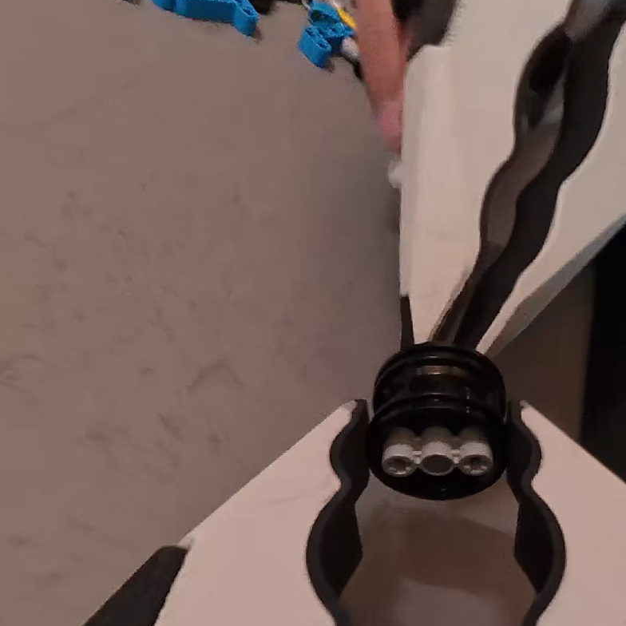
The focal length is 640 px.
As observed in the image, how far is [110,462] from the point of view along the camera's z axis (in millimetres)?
171

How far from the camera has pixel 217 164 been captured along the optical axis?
0.856 feet

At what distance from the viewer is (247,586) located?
8.2cm

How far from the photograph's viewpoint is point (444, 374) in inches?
5.18
